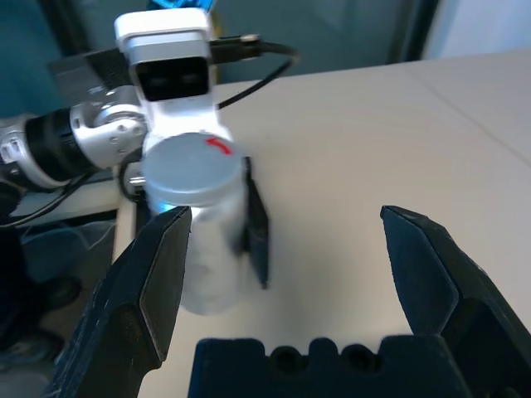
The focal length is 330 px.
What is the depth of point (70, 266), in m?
1.174
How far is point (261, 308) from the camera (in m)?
0.321
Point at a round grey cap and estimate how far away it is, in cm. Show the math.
Location: (192, 169)
Edges: (142, 169), (242, 169)
Size in the image = 242 - 142 = 100 px
True size ≈ 4.8 cm
Distance from the camera = focal length × true size / size in the image = 330 × 4.8 / 100 = 15.8 cm
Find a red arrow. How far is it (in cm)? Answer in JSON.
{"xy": [214, 141], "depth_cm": 17.1}
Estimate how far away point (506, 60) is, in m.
0.766
